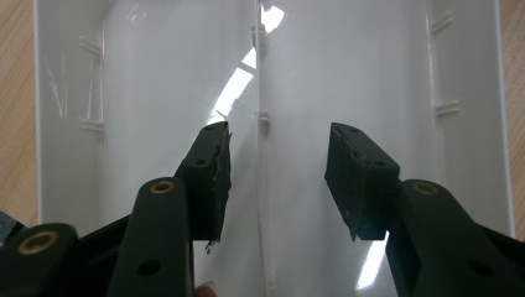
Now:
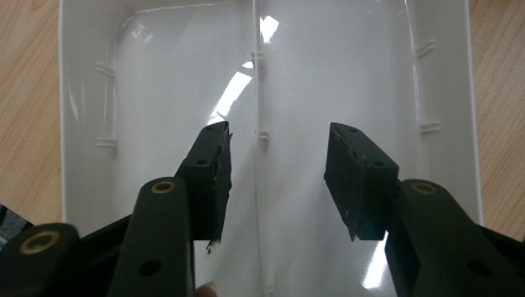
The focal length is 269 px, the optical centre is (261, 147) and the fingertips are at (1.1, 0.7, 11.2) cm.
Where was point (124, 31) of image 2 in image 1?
[112, 6]
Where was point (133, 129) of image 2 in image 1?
[121, 113]
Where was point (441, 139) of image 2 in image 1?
[460, 120]
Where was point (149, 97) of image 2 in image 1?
[139, 79]
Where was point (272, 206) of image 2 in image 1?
[273, 200]
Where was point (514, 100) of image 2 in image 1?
out of view
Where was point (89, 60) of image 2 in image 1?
[71, 34]
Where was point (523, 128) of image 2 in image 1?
out of view
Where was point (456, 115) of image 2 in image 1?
[477, 93]
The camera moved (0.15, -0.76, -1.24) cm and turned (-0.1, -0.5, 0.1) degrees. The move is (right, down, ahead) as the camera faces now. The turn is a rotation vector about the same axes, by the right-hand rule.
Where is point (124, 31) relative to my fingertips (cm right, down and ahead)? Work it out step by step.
In image 1: (112, 6)
Lens distortion: small
Without the rotation = (112, 6) rotated by (0.1, 0.5, -0.1) degrees = (115, 6)
Shift in y = 6 − 31 = -25 px
Pixels from centre = 6 − 147 = -141 px
Depth = (focal length × move down − pixels from centre × move ahead) / shift = (269 × (-0.76) − (-141) × (-1.24)) / (-25) = (-204.44 − 174.84) / (-25) = -379.28 / (-25) = 15.2 cm
Right of the camera ≈ -7.8 cm
Down from the camera ≈ -6.7 cm
Offset = (right, down, depth) − fingertips = (-7.8, -6.7, 15.2) − (1.1, 0.7, 11.2) = (-8.9, -7.4, 4.0) cm
If I closed now, would that point be between the fingertips? no
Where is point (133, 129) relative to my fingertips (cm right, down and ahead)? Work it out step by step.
In image 1: (121, 113)
Lens distortion: small
Without the rotation = (121, 113) rotated by (0.1, 0.5, -0.1) degrees = (124, 113)
Shift in y = 113 − 129 = -16 px
Pixels from centre = 113 − 147 = -34 px
Depth = (focal length × move down − pixels from centre × move ahead) / shift = (269 × (-0.76) − (-34) × (-1.24)) / (-16) = (-204.44 − 42.16) / (-16) = -246.6 / (-16) = 15.4 cm
Right of the camera = (x − centre x) × depth / focal length = (133 − 261) × 15.4 / 269 = -7.3 cm
Down from the camera = (y − centre y) × depth / focal length = (129 − 147) × 15.4 / 269 = -1.0 cm
Offset = (right, down, depth) − fingertips = (-7.3, -1.0, 15.4) − (1.1, 0.7, 11.2) = (-8.4, -1.7, 4.2) cm
If I closed now, would that point be between the fingertips? no
